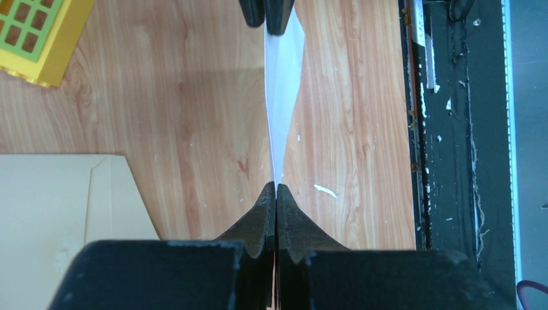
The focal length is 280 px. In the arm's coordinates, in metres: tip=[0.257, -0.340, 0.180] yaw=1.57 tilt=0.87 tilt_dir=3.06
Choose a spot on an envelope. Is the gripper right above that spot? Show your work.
Envelope: pixel (71, 201)
Going straight down, the gripper lands at: (261, 169)
Error right in the picture ~ -0.200 m
Error up in the picture ~ -0.035 m
Picture right, in the arm's axes = (cos(yaw), sin(yaw)) = (cos(1.57), sin(1.57)) = (0.001, 1.000)
Picture up, in the arm's axes = (-sin(yaw), cos(yaw)) = (-1.000, 0.001)
Move = error right * picture right + error up * picture up = -0.200 * (0.001, 1.000) + (-0.035) * (-1.000, 0.001) = (0.035, -0.200) m
Target = tip + move = (0.257, -0.340) + (0.035, -0.200) = (0.292, -0.540) m
Distance to move = sqrt(0.035**2 + (-0.200)**2) = 0.203 m
Lined up (within 0.02 m)? 0.203 >= 0.02, so no
